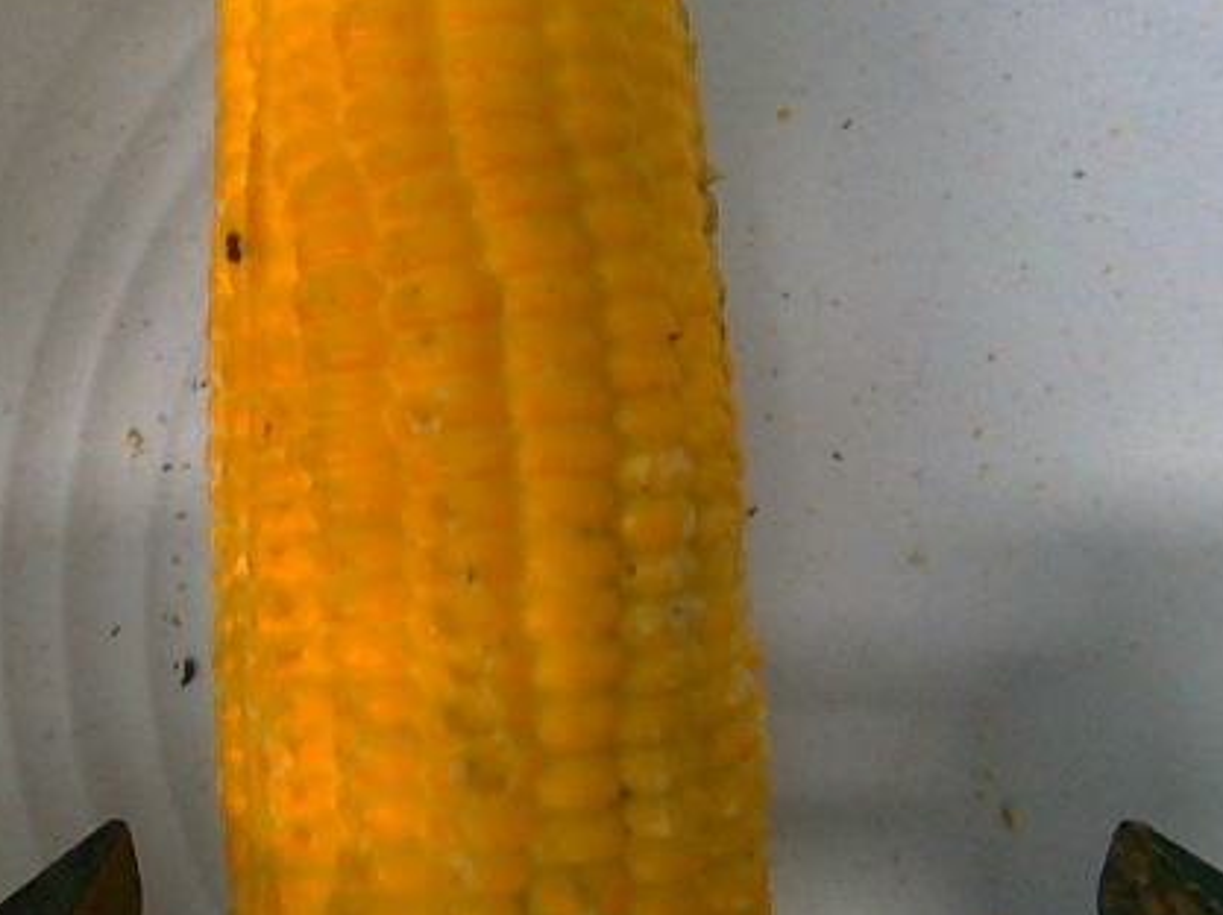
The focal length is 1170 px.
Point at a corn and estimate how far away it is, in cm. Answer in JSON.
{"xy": [491, 705], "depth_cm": 8.5}
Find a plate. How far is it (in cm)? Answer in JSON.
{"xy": [1071, 148], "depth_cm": 12.7}
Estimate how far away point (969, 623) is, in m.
0.131
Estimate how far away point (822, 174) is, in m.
0.128
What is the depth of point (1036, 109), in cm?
12.7
